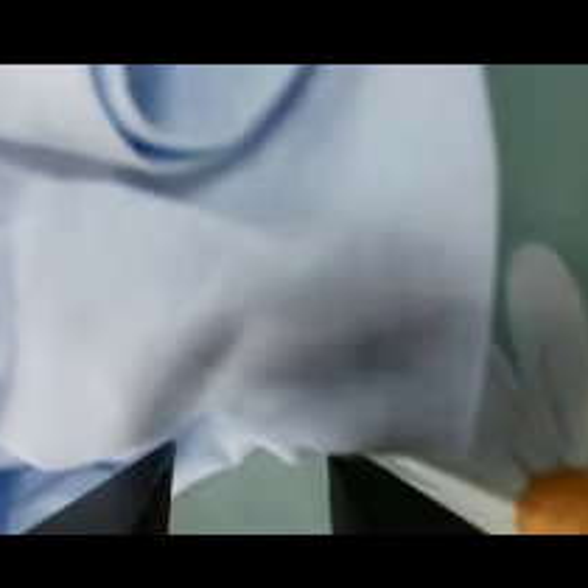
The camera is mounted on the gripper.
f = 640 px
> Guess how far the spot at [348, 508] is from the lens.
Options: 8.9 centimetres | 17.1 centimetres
17.1 centimetres
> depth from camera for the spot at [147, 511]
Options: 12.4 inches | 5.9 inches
5.9 inches
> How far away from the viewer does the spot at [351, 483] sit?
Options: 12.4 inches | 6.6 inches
6.6 inches
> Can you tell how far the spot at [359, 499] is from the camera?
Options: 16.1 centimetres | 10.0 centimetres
16.1 centimetres
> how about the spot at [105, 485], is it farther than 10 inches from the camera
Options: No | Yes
No
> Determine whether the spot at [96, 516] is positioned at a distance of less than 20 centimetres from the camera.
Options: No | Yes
Yes
